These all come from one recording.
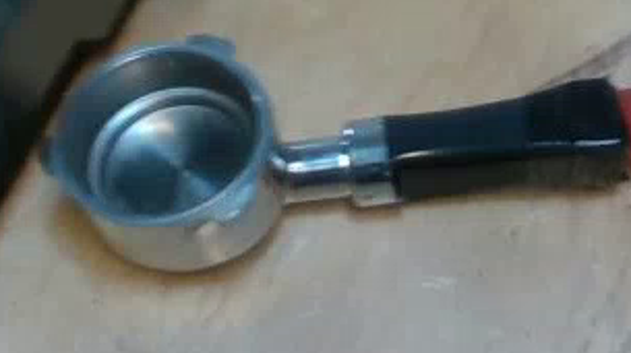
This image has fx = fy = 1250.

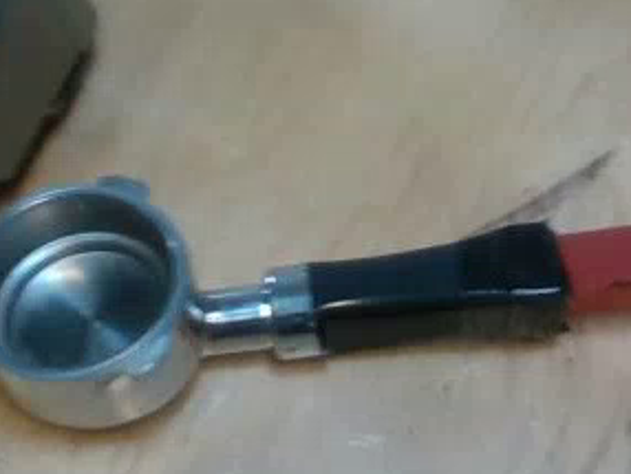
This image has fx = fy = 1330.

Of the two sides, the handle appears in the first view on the right.
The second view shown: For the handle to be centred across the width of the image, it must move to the left.
